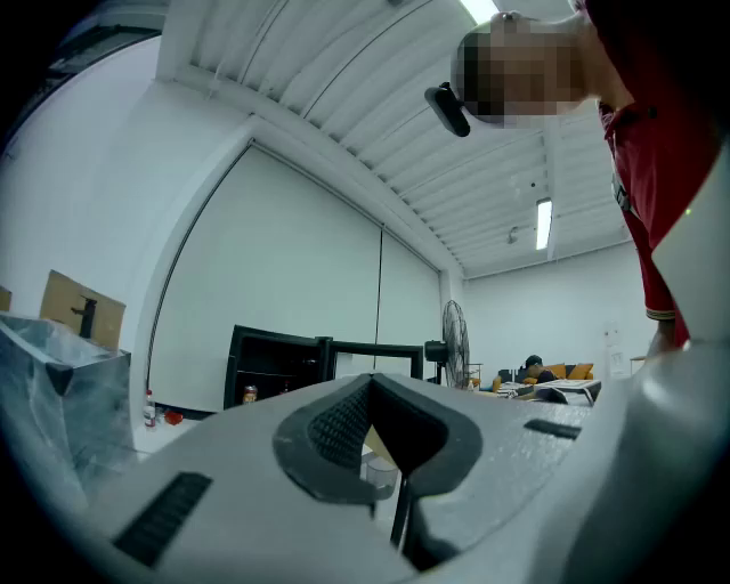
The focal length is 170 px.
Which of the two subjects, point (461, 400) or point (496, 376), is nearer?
point (461, 400)

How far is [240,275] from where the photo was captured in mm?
1032

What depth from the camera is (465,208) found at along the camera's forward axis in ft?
7.295

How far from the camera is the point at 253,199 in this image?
1.156 metres

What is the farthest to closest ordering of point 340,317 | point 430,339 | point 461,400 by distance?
1. point 430,339
2. point 340,317
3. point 461,400

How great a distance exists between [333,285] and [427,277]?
2036mm

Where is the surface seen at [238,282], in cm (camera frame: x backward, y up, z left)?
(-102.0, 6.0, 88.1)

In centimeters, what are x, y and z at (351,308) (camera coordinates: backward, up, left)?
(-168.9, -17.3, 15.8)

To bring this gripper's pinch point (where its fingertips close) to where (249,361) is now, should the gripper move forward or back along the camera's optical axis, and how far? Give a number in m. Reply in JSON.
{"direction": "forward", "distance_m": 0.494}

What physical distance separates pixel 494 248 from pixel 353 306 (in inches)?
124.63

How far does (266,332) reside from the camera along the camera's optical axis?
591 mm

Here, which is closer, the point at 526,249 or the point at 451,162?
the point at 451,162

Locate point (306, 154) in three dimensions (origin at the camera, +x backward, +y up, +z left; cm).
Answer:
(-136.8, 133.1, 59.9)

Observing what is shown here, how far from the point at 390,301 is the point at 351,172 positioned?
1586 mm

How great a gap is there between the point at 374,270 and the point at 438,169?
1.466 metres

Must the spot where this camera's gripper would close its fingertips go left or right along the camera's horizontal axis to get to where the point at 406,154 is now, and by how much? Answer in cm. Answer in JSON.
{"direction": "right", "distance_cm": 42.5}

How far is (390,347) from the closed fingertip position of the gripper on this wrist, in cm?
54.2

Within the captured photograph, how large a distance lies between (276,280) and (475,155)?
93.75 inches

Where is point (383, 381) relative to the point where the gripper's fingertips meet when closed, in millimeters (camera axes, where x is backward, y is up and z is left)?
(13, -2, -2)

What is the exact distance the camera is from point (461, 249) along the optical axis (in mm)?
3212

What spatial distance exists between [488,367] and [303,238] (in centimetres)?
425.4

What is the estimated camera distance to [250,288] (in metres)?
1.068

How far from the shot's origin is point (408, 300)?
2457 mm

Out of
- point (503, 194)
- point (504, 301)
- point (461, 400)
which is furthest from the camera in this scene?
point (504, 301)

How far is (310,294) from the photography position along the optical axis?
1403mm

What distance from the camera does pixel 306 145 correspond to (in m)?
1.310

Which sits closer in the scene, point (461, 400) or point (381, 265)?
point (461, 400)
